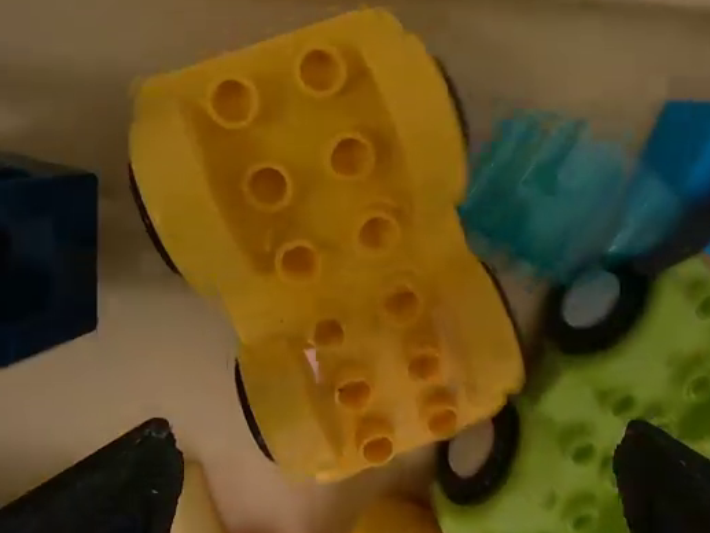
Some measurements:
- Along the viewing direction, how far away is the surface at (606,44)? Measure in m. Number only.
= 0.128
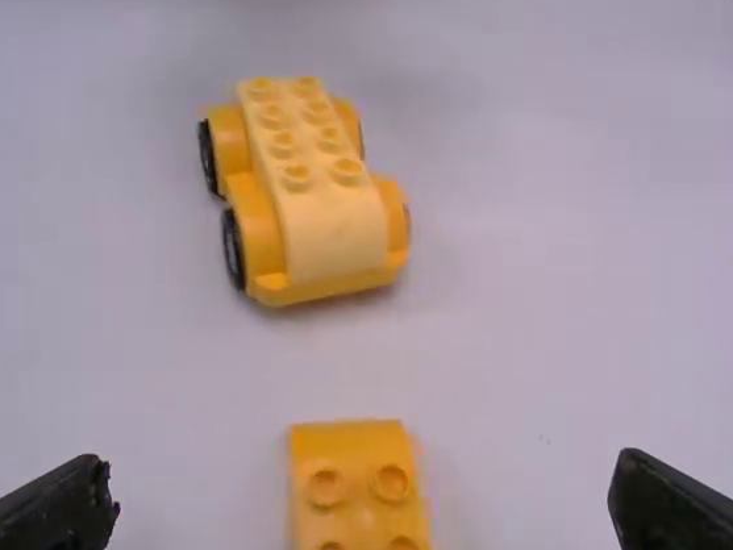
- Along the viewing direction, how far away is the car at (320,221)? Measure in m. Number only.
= 0.161
